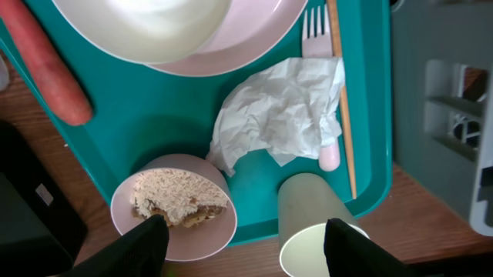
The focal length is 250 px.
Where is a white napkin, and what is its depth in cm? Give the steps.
Location: (276, 118)
Edges: (214, 126), (338, 101)
Apparent size = √((338 - 214)² + (126 - 101)²) = 126 px
Physical size ≈ 10.9 cm
Distance = focal length × physical size / apparent size = 250 × 10.9 / 126 = 21.6 cm
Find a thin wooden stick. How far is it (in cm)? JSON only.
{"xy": [350, 162], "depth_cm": 26.4}
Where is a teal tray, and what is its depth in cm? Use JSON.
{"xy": [134, 133], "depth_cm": 24.9}
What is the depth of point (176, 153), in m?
0.253
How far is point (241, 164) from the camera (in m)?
0.269
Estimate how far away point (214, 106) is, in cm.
23.8
